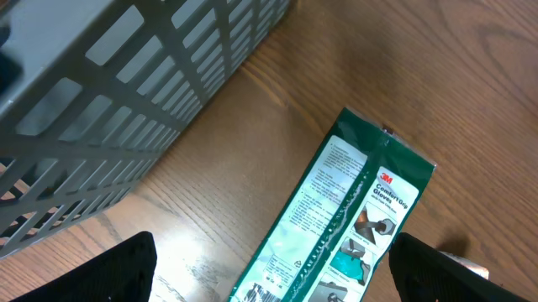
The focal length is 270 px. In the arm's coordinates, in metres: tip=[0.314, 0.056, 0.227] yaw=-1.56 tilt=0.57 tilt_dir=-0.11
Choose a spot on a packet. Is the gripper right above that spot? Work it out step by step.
Packet: at (365, 179)
Where the gripper would land: (254, 201)
Offset right in the image ≈ 0.133 m
Offset up in the image ≈ 0.028 m
Image right, in the arm's axes = (cos(yaw), sin(yaw)) = (cos(-1.56), sin(-1.56)) = (0.011, -1.000)
Image up, in the arm's axes = (-sin(yaw), cos(yaw)) = (1.000, 0.011)
Move = offset right × image right + offset up × image up = 0.133 × (0.011, -1.000) + 0.028 × (1.000, 0.011) = (0.029, -0.133) m
Target = tip + move = (0.314, 0.056) + (0.029, -0.133) = (0.343, -0.077) m
Distance to move = √(0.029² + (-0.133)²) = 0.136 m
Lined up (within 0.02 m)? 0.136 ≥ 0.02, so no
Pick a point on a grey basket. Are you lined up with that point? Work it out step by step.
Grey basket: at (107, 96)
Where the gripper would land: (254, 201)
Offset right in the image ≈ -0.072 m
Offset up in the image ≈ 0.061 m
Image right, in the arm's axes = (cos(yaw), sin(yaw)) = (cos(-1.56), sin(-1.56)) = (0.011, -1.000)
Image up, in the arm's axes = (-sin(yaw), cos(yaw)) = (1.000, 0.011)
Move = offset right × image right + offset up × image up = -0.072 × (0.011, -1.000) + 0.061 × (1.000, 0.011) = (0.060, 0.073) m
Target = tip + move = (0.314, 0.056) + (0.060, 0.073) = (0.374, 0.129) m
Distance to move = √(0.060² + 0.073²) = 0.094 m
Lined up (within 0.02 m)? 0.094 ≥ 0.02, so no
